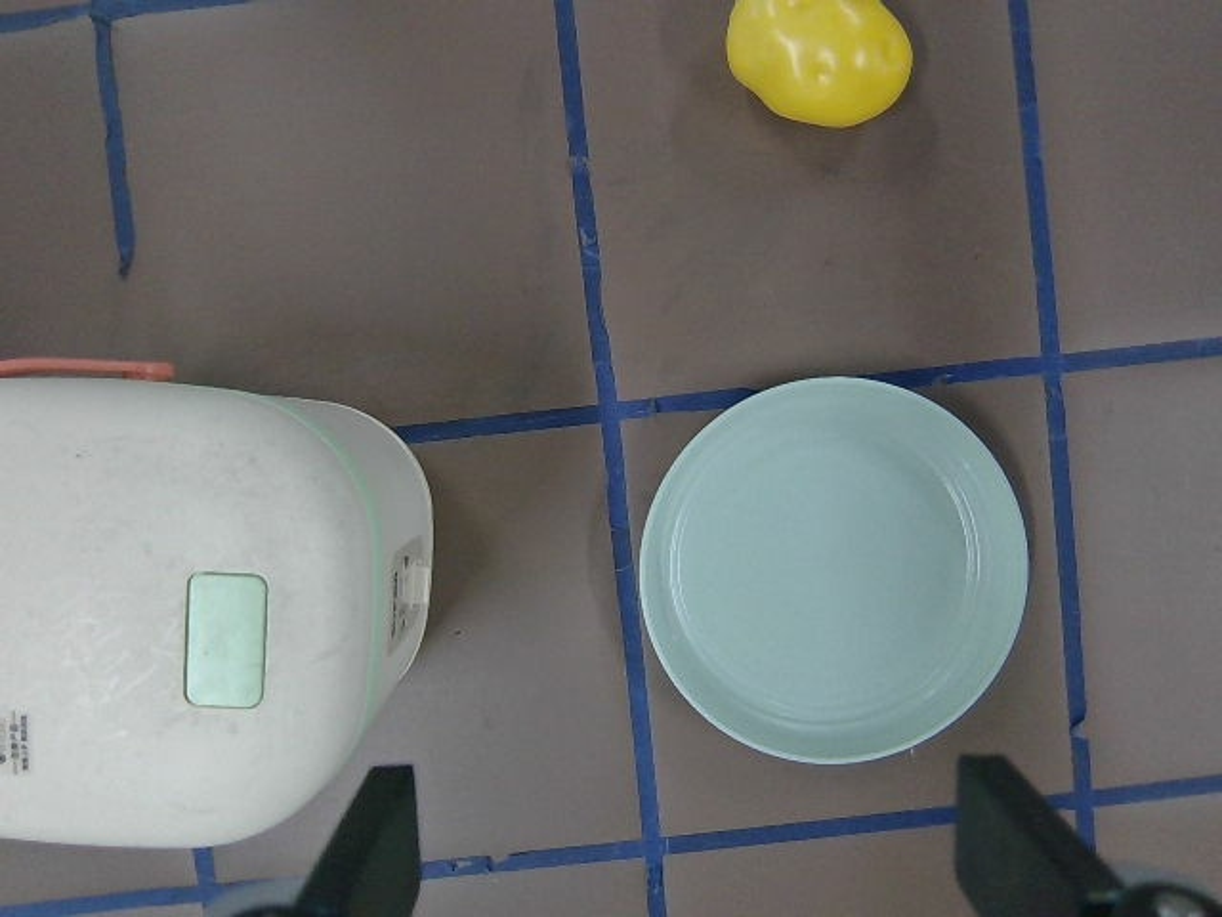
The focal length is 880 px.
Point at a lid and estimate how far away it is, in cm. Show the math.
Pixel: (833, 549)
Edge pixels: (642, 570), (1026, 570)
Span in the image = 1026 - 642 = 384 px
True span ~ 20.5 cm
Distance from the camera = focal length * true span / span in the image = 880 * 20.5 / 384 = 47.0 cm
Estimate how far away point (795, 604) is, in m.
0.476
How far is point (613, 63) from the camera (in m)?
0.470
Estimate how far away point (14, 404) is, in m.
0.297
